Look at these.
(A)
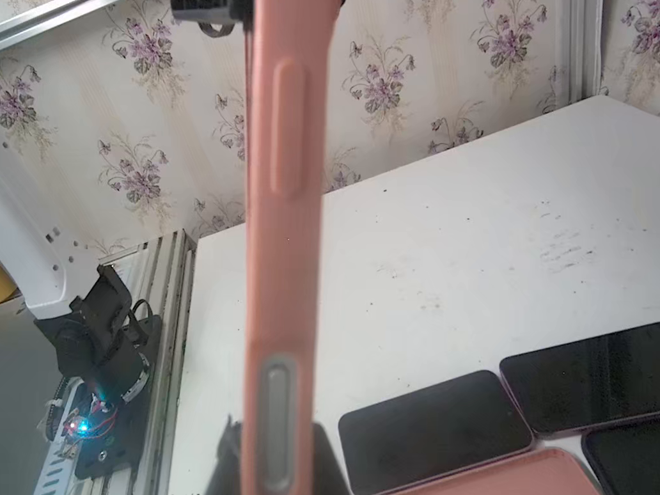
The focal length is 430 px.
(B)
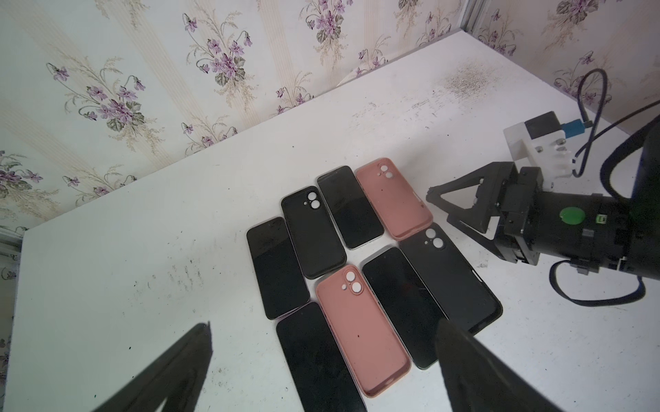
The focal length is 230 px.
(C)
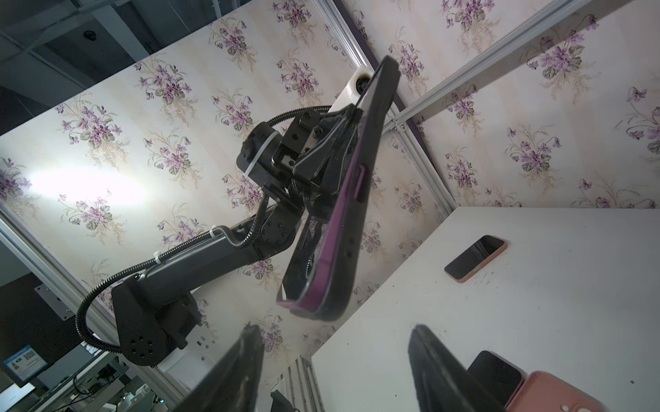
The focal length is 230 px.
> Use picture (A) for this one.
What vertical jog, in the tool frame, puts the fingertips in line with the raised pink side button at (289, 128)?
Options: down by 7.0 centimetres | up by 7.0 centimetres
up by 7.0 centimetres
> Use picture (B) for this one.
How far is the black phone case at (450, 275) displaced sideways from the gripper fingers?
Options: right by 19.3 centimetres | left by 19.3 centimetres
right by 19.3 centimetres
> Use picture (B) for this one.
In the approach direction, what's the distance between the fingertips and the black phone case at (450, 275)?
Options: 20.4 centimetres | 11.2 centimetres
20.4 centimetres
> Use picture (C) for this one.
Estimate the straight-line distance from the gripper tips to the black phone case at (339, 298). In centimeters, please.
1.7 centimetres
